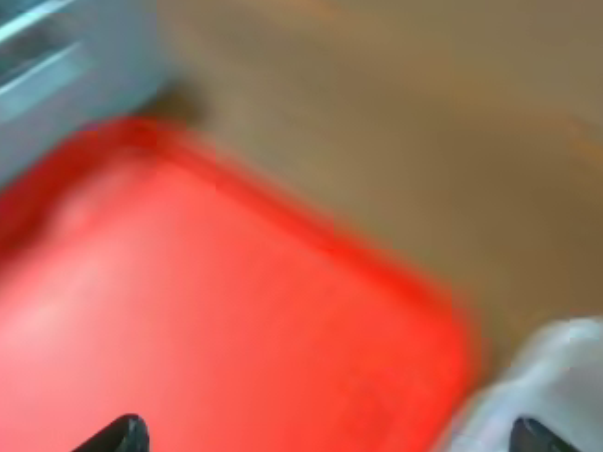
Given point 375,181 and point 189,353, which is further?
point 375,181

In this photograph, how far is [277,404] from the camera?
326 mm

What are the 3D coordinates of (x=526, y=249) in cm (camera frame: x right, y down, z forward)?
(14.8, 1.6, 38.7)

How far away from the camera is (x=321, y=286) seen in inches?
14.40

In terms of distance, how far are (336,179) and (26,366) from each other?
0.221 metres

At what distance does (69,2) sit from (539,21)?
0.305m

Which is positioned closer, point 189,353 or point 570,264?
point 189,353

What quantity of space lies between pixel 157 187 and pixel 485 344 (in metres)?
0.231

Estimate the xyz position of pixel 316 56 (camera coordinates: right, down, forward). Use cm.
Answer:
(1.2, -13.6, 48.0)

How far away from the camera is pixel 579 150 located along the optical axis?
43.4 centimetres

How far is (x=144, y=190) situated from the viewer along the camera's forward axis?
1.308 ft

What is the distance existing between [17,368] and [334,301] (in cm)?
18.0

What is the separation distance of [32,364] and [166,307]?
0.254ft

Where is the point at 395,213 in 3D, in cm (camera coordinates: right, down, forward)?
(6.3, -0.9, 39.9)

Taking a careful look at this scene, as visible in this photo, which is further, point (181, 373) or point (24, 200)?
point (24, 200)

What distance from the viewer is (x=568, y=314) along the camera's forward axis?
36.3 cm

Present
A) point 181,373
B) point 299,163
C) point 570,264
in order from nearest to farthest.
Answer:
point 181,373 → point 570,264 → point 299,163

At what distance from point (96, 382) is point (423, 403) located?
17.9 cm

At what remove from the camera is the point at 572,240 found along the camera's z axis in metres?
0.392

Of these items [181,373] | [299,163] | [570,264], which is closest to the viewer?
[181,373]

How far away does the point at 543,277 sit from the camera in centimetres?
37.6

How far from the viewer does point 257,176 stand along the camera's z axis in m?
0.411

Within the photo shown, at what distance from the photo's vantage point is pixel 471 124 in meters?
0.445
